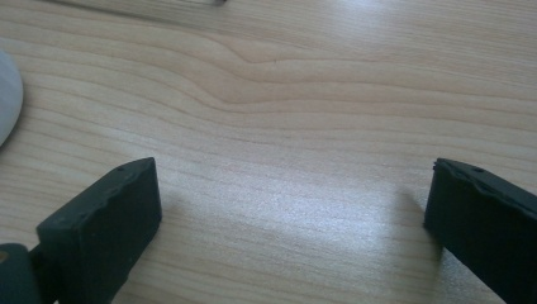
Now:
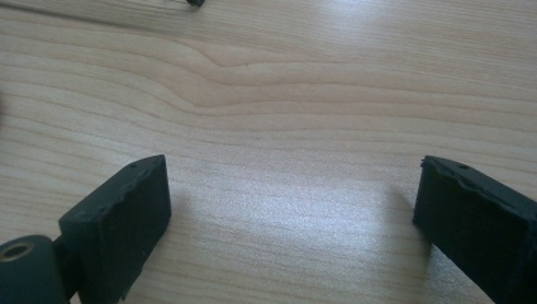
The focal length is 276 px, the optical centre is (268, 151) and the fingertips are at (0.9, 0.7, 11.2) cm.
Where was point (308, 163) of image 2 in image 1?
[340, 164]
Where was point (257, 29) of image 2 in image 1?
[285, 25]
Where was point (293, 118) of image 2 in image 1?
[323, 117]
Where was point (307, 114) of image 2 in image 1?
[337, 114]
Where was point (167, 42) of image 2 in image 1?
[193, 36]
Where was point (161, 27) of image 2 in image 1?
[186, 20]
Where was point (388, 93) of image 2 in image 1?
[418, 93]
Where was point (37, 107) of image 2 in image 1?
[64, 99]
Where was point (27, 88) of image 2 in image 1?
[53, 80]
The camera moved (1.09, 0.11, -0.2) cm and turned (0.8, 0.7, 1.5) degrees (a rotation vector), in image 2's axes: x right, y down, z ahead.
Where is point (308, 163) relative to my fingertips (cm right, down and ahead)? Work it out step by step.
Match in image 1: (340, 164)
Lens distortion: small
Corrected for the turn = (340, 164) rotated by (-0.8, -0.7, -1.5) degrees = (337, 166)
Disparity in x = 337 - 308 = 29 px
Pixels from centre = 337 - 268 = 69 px
Depth = (focal length * move right - pixels from centre * move ahead) / disparity = (276 * 1.09 - 69 * (-0.2)) / 29 = (300.84 - (-13.8)) / 29 = 314.64 / 29 = 10.8 cm
Right of the camera = (x - centre x) * depth / focal length = (308 - 268) * 10.8 / 276 = 1.6 cm
Down from the camera = (y - centre y) * depth / focal length = (163 - 151) * 10.8 / 276 = 0.5 cm
Offset = (right, down, depth) - fingertips = (1.6, 0.5, 10.8) - (0.9, 0.7, 11.2) = (0.7, -0.2, -0.4) cm
Between the fingers? yes
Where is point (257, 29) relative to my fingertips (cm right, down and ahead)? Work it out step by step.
Match in image 1: (285, 25)
Lens distortion: small
Corrected for the turn = (285, 25) rotated by (-0.8, -0.7, -1.5) degrees = (278, 29)
Disparity in x = 278 - 257 = 21 px
Pixels from centre = 278 - 268 = 10 px
Depth = (focal length * move right - pixels from centre * move ahead) / disparity = (276 * 1.09 - 10 * (-0.2)) / 21 = (300.84 - (-2)) / 21 = 302.84 / 21 = 14.4 cm
Right of the camera = (x - centre x) * depth / focal length = (257 - 268) * 14.4 / 276 = -0.6 cm
Down from the camera = (y - centre y) * depth / focal length = (29 - 151) * 14.4 / 276 = -6.4 cm
Offset = (right, down, depth) - fingertips = (-0.6, -6.4, 14.4) - (0.9, 0.7, 11.2) = (-1.5, -7.1, 3.2) cm
Between the fingers? no
